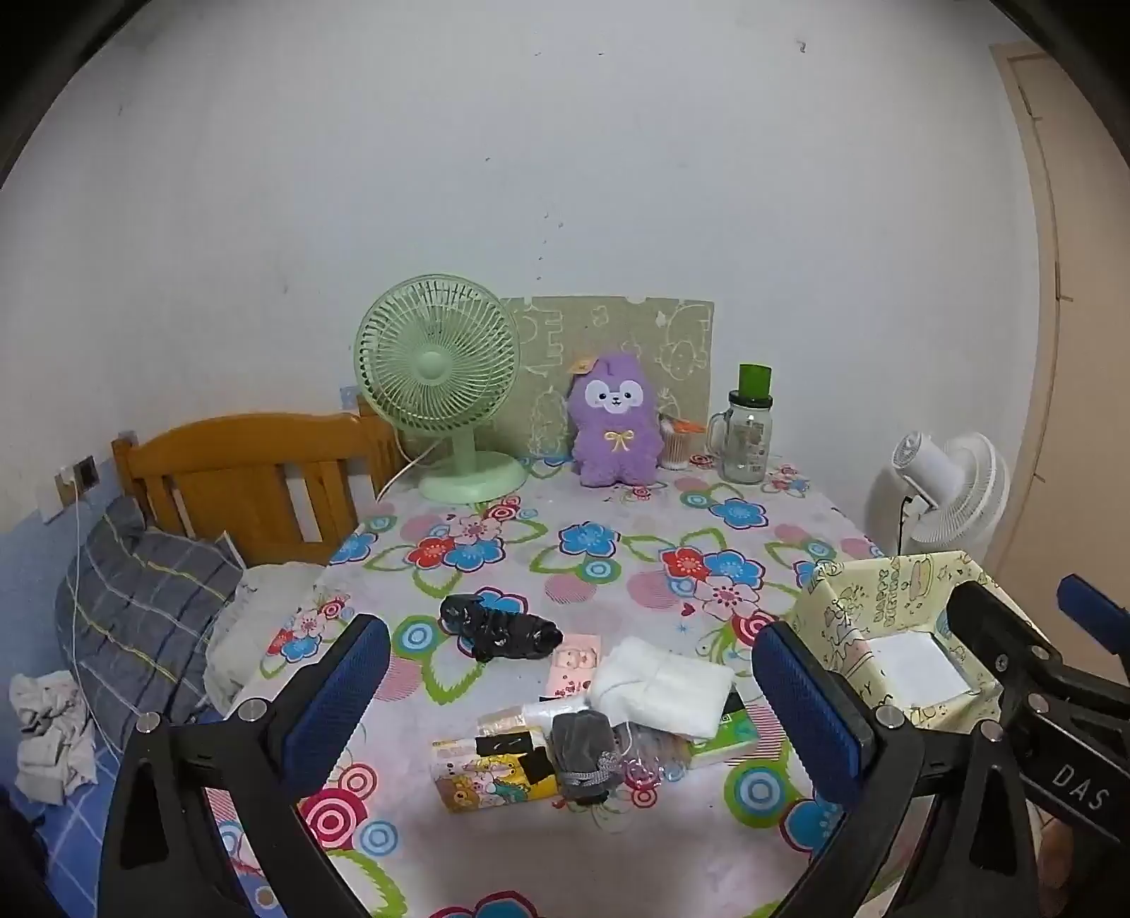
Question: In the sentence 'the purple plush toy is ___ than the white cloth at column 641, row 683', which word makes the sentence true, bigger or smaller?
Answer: bigger

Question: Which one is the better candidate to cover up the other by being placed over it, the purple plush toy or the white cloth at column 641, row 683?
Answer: the purple plush toy

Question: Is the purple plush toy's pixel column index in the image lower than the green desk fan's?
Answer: no

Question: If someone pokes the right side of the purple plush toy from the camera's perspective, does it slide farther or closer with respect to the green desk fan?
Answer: closer

